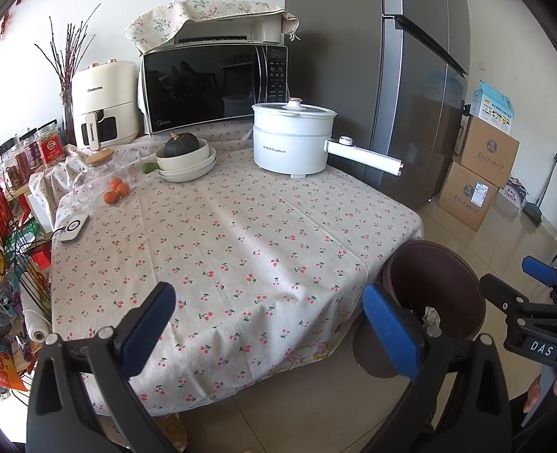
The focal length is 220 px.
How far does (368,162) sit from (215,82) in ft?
1.587

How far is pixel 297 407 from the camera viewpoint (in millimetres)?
398

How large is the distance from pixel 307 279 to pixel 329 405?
37.4 centimetres

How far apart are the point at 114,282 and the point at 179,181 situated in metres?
0.326

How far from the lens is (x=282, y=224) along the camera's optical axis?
1.369 ft

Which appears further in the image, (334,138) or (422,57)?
(334,138)

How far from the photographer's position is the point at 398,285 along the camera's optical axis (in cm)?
49.5

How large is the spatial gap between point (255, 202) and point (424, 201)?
1.037 m

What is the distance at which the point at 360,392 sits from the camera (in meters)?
0.421

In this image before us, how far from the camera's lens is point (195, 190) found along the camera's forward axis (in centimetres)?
52.3

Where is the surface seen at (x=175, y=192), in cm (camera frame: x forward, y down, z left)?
(51.0, -8.5, 25.4)

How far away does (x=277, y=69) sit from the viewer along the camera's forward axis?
1.926 feet

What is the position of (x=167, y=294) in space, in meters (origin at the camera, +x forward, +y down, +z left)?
(0.094, 0.033, 0.053)

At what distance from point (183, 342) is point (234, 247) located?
0.186 meters

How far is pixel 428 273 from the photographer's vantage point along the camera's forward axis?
0.456 m

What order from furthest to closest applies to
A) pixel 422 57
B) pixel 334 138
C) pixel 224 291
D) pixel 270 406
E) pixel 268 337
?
1. pixel 334 138
2. pixel 422 57
3. pixel 270 406
4. pixel 224 291
5. pixel 268 337

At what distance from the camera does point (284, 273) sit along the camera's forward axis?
1.052 feet

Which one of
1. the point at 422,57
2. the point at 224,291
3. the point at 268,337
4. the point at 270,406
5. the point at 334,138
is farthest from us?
the point at 334,138

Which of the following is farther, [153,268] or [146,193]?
[146,193]

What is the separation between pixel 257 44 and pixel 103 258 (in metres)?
0.690

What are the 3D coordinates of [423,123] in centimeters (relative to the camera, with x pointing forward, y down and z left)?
(63.9, -37.3, -54.2)

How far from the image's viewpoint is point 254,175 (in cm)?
58.4

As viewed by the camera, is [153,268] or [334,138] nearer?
[153,268]
